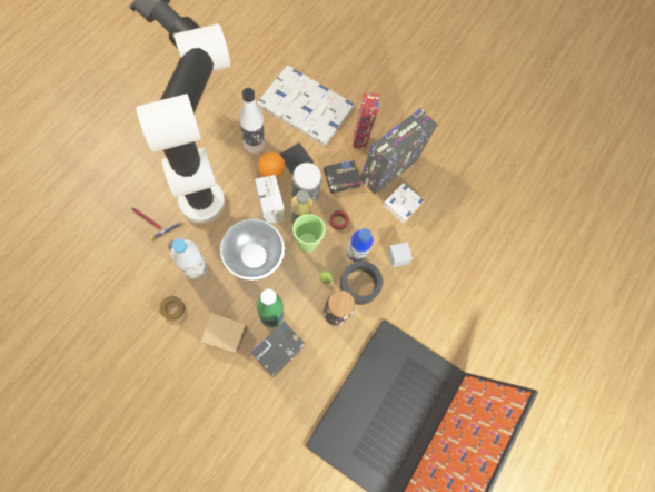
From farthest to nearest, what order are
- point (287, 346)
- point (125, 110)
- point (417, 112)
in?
point (125, 110), point (417, 112), point (287, 346)

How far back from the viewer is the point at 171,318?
111.6 cm

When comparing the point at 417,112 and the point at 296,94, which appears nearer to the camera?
the point at 417,112

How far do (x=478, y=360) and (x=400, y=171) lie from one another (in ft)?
1.75

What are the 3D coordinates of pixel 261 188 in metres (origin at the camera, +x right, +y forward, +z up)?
(-0.165, 1.163, 0.144)

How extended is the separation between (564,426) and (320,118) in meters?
1.01

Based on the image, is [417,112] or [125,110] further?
[125,110]

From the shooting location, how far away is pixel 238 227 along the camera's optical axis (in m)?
1.17

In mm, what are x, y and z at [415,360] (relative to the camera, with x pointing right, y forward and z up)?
(215, 1144, -280)

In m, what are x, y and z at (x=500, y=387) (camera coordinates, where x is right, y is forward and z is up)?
(0.379, 1.022, -0.310)

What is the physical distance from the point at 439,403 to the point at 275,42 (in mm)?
1124

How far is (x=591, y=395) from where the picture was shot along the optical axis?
3.830 feet

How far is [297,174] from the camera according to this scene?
1.16 metres

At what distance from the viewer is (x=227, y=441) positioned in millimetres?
1061

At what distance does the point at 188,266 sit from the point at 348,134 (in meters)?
0.60

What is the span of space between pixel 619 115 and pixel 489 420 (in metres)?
1.05

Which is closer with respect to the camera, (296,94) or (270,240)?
(270,240)

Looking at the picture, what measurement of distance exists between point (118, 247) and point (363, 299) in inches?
25.08

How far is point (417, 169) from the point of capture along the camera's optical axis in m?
1.32

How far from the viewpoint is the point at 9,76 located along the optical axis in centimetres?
130.0

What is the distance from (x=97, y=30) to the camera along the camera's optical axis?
4.502 feet

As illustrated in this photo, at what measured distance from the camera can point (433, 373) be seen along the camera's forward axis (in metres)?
1.14

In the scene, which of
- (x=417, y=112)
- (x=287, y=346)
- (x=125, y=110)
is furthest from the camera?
(x=125, y=110)
